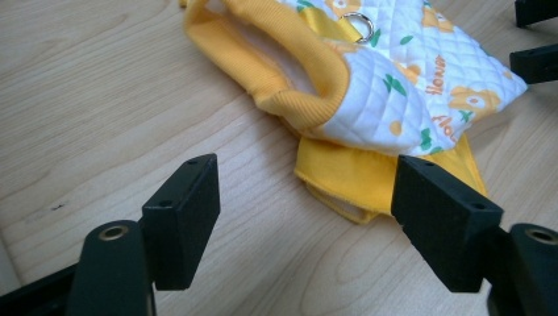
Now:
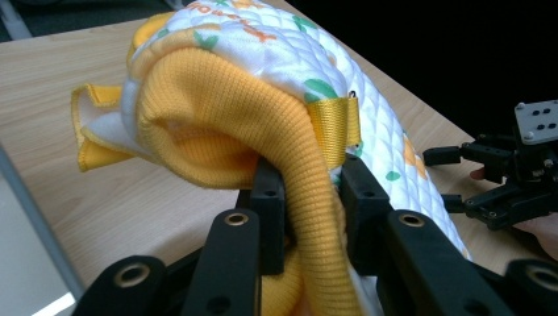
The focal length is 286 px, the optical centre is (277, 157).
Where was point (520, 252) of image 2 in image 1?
out of view
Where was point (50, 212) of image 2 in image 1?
out of view
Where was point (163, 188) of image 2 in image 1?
[111, 53]
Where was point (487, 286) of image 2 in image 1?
on the gripper
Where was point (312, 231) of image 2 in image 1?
out of view
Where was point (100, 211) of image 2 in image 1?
[19, 77]
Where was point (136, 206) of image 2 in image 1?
[69, 72]
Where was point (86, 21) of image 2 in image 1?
out of view
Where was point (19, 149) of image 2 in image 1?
out of view
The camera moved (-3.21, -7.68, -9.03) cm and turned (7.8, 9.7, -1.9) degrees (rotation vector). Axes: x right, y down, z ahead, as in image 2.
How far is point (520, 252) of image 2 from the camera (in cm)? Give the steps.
In image 1: out of view, so can't triangulate
Estimated depth: about 31.8 cm
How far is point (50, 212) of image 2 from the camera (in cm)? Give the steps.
In image 1: out of view, so can't triangulate
Estimated depth: about 22.6 cm
